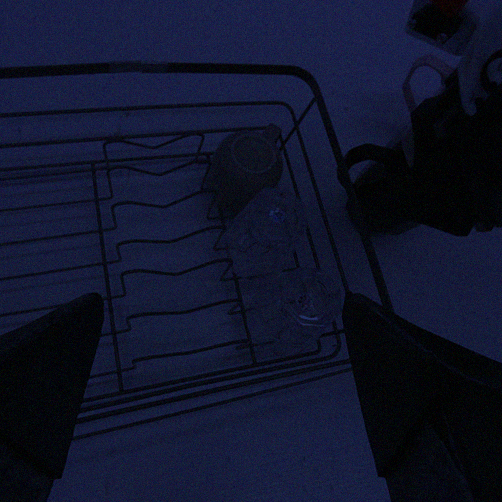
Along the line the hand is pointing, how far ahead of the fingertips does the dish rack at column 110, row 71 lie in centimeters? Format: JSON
{"result_cm": 23.1}
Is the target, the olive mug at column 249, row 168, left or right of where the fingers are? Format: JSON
{"result": "right"}
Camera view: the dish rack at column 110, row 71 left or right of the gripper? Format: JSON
{"result": "left"}
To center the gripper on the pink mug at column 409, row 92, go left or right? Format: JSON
{"result": "right"}
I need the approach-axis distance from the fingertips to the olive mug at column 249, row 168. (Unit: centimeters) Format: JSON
{"result_cm": 19.9}
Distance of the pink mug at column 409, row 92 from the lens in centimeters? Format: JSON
{"result_cm": 44.2}
